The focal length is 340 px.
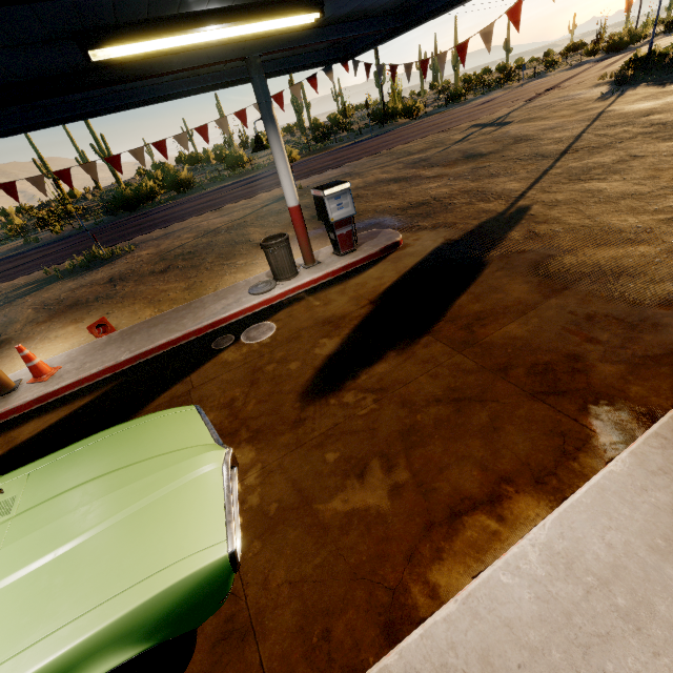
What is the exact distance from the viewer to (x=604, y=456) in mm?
2992

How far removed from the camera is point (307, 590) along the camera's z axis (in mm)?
2654

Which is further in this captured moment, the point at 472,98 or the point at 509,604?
the point at 472,98

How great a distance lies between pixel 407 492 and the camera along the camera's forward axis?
126 inches

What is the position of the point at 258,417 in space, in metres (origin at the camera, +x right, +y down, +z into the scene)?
(-1.02, 1.06, 4.38)

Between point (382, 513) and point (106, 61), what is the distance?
689 centimetres

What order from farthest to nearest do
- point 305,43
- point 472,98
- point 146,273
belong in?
point 472,98, point 146,273, point 305,43

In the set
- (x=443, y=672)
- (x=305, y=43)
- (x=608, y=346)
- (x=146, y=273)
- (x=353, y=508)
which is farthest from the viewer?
(x=146, y=273)

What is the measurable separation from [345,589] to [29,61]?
6.61 metres

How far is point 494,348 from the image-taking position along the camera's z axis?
4.53 meters

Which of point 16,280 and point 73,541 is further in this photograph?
point 16,280

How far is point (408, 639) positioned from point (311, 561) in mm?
960

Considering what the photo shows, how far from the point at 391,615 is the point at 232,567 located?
1.19 metres

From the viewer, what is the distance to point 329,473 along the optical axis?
11.5 ft

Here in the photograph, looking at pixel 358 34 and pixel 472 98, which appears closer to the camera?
pixel 358 34

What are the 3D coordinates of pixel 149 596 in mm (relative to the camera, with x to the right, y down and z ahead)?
(-1107, 1543, 1995)

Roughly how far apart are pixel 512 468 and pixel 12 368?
380 inches

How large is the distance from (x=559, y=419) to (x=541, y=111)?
21.2m

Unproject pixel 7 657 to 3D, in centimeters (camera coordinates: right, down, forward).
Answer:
(-180, 176, 185)

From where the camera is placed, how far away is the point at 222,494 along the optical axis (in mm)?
2578

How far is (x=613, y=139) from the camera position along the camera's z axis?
11102 mm

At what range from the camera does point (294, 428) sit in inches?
161

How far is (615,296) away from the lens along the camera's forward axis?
4.87m
